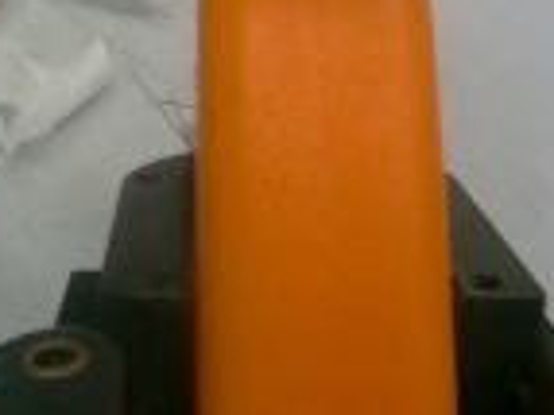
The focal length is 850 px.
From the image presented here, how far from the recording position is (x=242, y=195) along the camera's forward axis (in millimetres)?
75

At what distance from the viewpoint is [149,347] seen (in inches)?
3.04

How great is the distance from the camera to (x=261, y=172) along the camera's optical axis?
2.97 inches

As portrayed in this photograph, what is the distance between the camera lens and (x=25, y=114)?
22.2 cm

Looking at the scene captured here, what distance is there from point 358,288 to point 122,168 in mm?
149

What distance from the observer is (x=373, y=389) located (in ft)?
0.234

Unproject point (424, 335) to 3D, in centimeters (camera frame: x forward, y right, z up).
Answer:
(7.3, 1.2, -1.1)

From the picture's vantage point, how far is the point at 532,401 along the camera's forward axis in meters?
0.075

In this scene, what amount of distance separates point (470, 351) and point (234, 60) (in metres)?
0.034

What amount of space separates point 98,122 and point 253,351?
160mm

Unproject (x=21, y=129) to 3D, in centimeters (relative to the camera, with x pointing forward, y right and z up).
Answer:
(21.9, -6.8, 2.1)

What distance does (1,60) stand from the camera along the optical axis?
23.1 cm

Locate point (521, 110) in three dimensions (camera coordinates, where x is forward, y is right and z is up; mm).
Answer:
(226, 63, 26)

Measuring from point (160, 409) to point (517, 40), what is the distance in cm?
19.1

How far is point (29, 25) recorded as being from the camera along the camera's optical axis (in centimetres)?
23.9

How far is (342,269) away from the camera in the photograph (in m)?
0.074

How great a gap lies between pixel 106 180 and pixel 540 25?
0.129m
